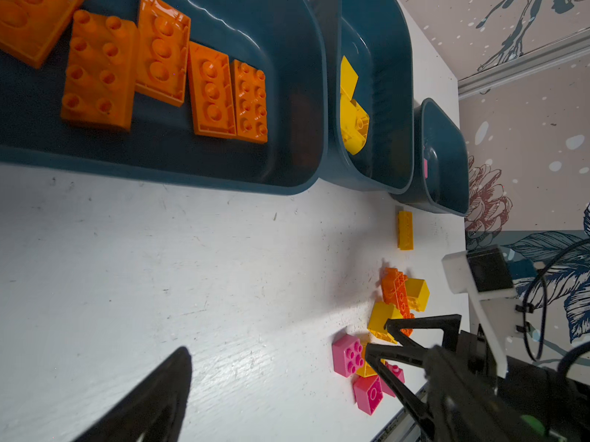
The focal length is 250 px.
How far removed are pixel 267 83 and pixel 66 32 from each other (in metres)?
0.147

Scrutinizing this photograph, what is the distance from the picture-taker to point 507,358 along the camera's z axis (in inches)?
8.16

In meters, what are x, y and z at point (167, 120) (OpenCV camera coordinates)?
(-0.095, -0.071, 0.191)

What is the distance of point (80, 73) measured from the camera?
14.9cm

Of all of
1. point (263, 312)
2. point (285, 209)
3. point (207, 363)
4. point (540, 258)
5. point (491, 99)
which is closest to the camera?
point (207, 363)

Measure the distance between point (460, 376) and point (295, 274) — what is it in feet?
0.663

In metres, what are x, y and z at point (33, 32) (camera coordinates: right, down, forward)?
(-0.138, -0.093, 0.137)

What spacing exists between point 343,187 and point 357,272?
0.364ft

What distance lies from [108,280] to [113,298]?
1.1 cm

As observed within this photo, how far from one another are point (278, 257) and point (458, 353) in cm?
18.1

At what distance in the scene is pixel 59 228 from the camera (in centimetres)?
15.3

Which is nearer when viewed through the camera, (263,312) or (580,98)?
(263,312)

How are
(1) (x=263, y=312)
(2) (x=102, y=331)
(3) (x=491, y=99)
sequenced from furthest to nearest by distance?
(3) (x=491, y=99)
(1) (x=263, y=312)
(2) (x=102, y=331)

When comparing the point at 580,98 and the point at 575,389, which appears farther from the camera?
the point at 580,98

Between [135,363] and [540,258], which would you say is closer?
[135,363]

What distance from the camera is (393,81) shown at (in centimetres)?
35.3

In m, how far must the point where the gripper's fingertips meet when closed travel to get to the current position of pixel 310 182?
0.128

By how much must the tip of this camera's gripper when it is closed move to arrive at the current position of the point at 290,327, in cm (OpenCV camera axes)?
(-0.9, 5.4, 16.6)

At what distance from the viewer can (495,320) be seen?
7.63 inches

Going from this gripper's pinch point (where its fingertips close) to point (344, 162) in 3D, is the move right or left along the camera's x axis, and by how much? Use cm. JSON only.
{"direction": "right", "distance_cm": 4.3}

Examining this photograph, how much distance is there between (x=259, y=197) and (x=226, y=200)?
0.034 metres

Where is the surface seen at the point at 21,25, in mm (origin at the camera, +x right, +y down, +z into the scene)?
(-141, -95, 134)

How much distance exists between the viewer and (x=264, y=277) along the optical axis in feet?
0.801

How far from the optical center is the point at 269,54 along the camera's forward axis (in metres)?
0.244

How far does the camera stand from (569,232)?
564 mm

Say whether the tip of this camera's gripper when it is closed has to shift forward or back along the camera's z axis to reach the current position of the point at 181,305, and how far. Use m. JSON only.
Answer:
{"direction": "forward", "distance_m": 0.100}

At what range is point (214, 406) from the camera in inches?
8.18
